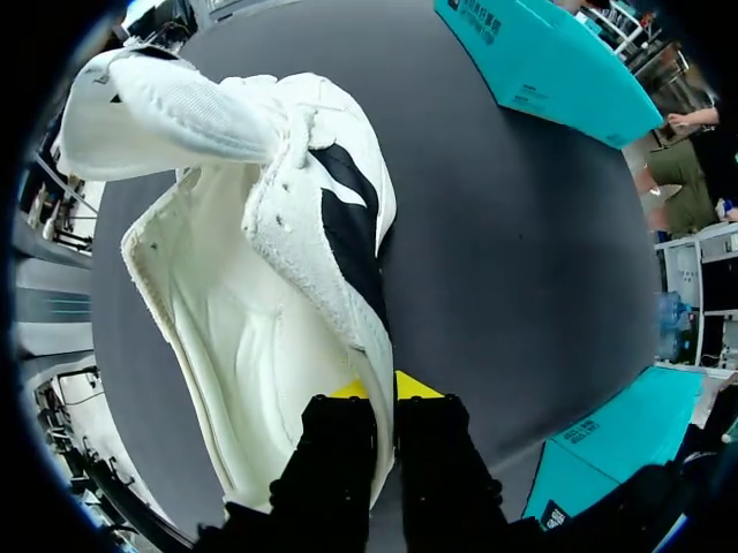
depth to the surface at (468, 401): 0.191 m
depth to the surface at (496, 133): 0.213 m
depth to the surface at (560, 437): 0.182 m
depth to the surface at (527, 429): 0.193 m
